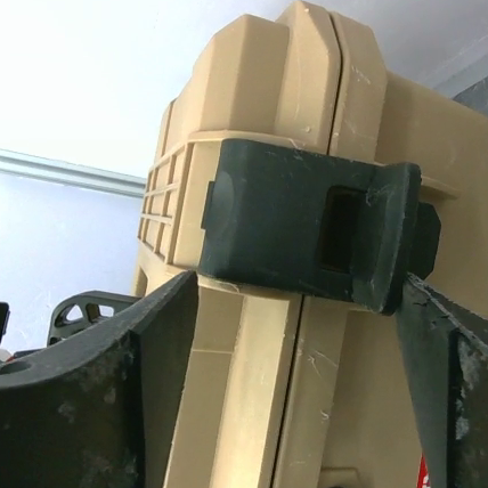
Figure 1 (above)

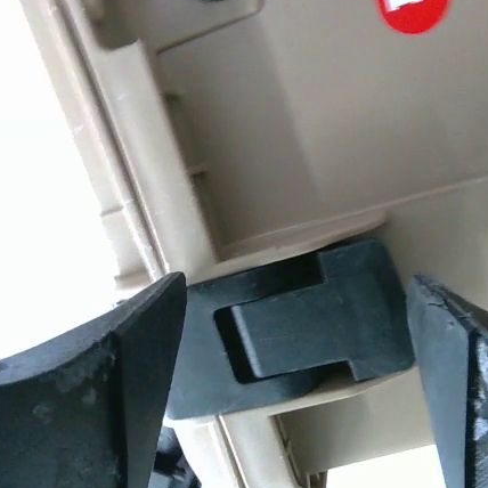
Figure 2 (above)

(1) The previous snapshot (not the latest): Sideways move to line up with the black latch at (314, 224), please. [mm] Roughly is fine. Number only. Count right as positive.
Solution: 7
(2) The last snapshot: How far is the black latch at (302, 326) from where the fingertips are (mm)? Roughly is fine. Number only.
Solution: 16
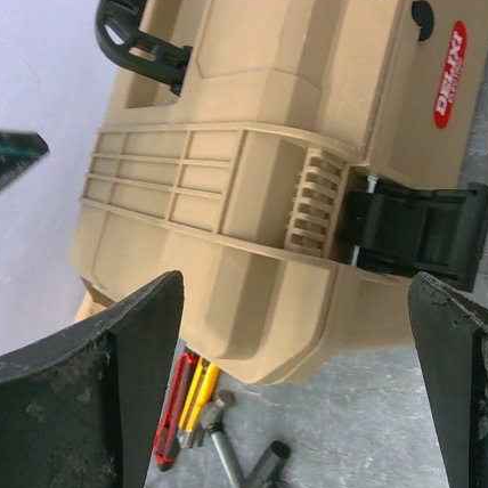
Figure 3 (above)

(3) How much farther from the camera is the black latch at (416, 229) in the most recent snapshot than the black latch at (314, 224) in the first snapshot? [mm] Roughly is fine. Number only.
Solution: 37
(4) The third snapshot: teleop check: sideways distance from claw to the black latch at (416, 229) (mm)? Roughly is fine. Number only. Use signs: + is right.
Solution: 54
